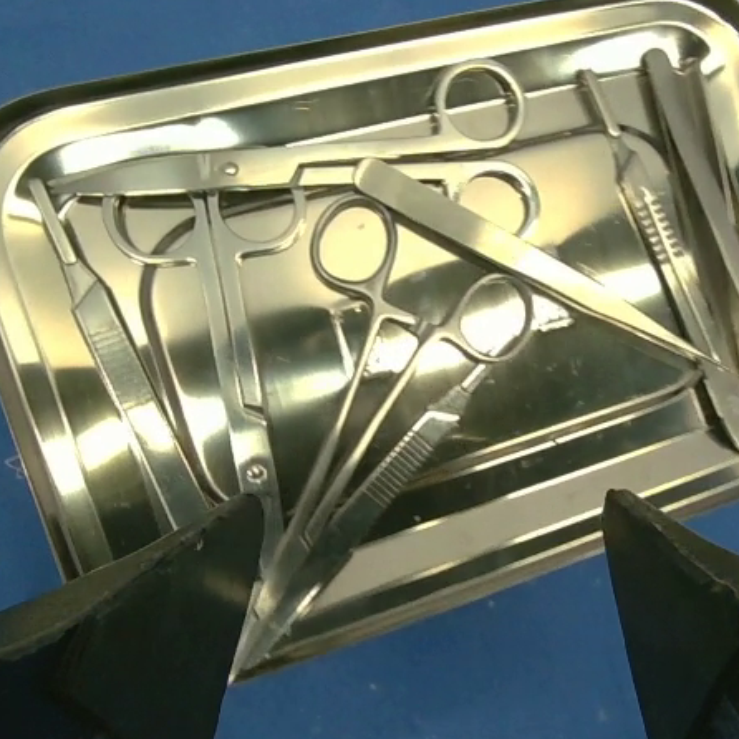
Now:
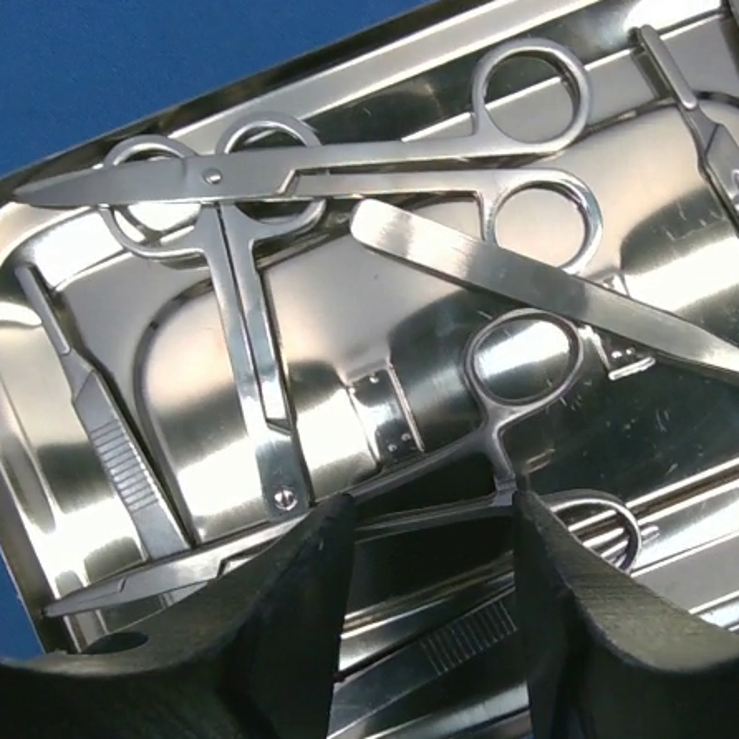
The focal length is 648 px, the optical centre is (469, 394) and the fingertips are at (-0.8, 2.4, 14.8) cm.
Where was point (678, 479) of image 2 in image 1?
[583, 413]
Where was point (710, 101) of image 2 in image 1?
[627, 134]
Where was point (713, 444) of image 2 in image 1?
[609, 389]
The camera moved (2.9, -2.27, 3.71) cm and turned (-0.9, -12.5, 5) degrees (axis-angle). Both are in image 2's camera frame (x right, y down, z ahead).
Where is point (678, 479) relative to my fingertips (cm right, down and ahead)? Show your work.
Match in image 1: (583, 413)
Lens distortion: small
Corrected for the turn = (583, 413) rotated by (0.9, 12.5, -5) degrees = (738, 387)
Disparity in y = 387 - 479 = -92 px
Pixels from centre = 387 - 394 = -7 px
Depth = (focal length * move down - pixels from centre * move ahead) / disparity = (648 * (-2.27) - (-7) * 3.71) / (-92) = (-1470.96 - (-25.97)) / (-92) = -1444.99 / (-92) = 15.7 cm
Right of the camera = (x - centre x) * depth / focal length = (678 - 469) * 15.7 / 648 = 5.1 cm
Down from the camera = (y - centre y) * depth / focal length = (479 - 394) * 15.7 / 648 = 2.1 cm
Offset = (right, down, depth) - fingertips = (5.1, 2.1, 15.7) - (-0.8, 2.4, 14.8) = (5.9, -0.3, 0.9) cm
Between the fingers? no
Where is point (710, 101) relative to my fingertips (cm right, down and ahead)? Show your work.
Match in image 1: (627, 134)
Lens distortion: small
Corrected for the turn = (627, 134) rotated by (0.9, 12.5, -5) degrees = (763, 81)
Disparity in x = 763 - 710 = 53 px
Pixels from centre = 763 - 469 = 294 px
Depth = (focal length * move right - pixels from centre * move ahead) / disparity = (648 * 2.9 - 294 * 3.71) / 53 = (1879.2 - 1090.74) / 53 = 788.46 / 53 = 14.9 cm
Right of the camera = (x - centre x) * depth / focal length = (710 - 469) * 14.9 / 648 = 5.5 cm
Down from the camera = (y - centre y) * depth / focal length = (101 - 394) * 14.9 / 648 = -6.7 cm
Offset = (right, down, depth) - fingertips = (5.5, -6.7, 14.9) - (-0.8, 2.4, 14.8) = (6.3, -9.1, 0.1) cm
Between the fingers? no
